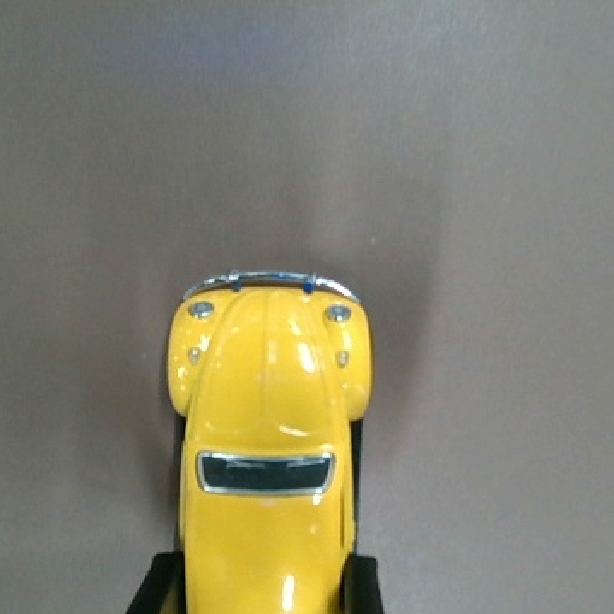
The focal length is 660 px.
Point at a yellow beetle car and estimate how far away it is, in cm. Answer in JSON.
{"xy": [267, 346], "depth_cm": 14.3}
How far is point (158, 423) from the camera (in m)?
0.164
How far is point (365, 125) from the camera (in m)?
0.155
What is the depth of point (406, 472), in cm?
17.1
